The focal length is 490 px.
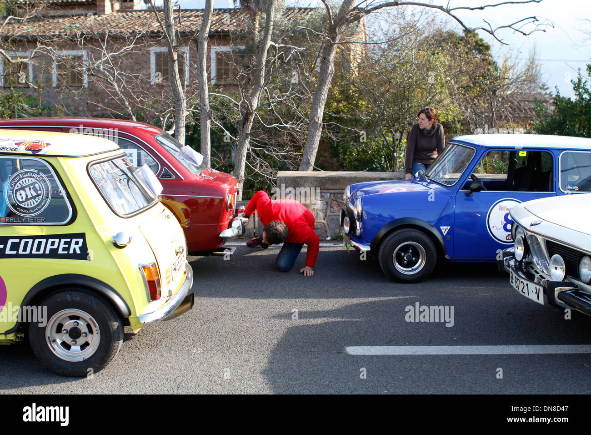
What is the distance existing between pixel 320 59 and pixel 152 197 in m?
8.14

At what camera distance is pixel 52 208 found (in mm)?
3553

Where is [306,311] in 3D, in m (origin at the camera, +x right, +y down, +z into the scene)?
(0.11, 0.94, 4.96)

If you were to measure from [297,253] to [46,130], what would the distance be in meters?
3.34

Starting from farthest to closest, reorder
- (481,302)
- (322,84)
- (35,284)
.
(322,84) → (481,302) → (35,284)

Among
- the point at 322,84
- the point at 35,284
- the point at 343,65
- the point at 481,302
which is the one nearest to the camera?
the point at 35,284

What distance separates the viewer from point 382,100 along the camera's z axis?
13000mm

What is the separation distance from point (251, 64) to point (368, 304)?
12898 millimetres

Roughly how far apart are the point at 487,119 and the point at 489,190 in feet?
45.6

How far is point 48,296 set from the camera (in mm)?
3533

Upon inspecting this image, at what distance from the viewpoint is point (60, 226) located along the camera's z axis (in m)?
3.54

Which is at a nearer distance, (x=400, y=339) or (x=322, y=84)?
(x=400, y=339)

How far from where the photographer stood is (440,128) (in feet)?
24.5

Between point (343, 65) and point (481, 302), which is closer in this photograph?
point (481, 302)

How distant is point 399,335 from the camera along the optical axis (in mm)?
4402

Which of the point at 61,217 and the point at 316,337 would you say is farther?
the point at 316,337

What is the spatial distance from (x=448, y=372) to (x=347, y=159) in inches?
448

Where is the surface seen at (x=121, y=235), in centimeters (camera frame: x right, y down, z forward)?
(-125, 13, 352)

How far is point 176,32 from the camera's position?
15.9m

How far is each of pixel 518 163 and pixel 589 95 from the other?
19.9 ft

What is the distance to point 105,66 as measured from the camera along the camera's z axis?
14.0 metres

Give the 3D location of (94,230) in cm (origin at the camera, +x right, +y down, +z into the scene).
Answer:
(-144, 10, 354)

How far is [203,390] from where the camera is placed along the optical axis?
3502mm
